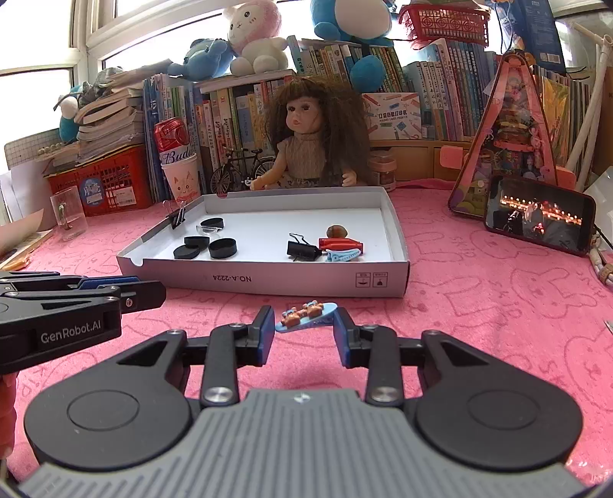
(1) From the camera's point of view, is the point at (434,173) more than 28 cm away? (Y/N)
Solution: Y
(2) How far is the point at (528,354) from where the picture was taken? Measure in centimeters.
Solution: Around 14.7 cm
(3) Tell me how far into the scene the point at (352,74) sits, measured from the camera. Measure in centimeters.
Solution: Around 49.5 cm
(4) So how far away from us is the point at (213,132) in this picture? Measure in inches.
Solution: Around 22.6 in
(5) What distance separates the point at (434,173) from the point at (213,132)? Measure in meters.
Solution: Around 0.476 m
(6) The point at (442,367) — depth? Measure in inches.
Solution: Around 2.5 in
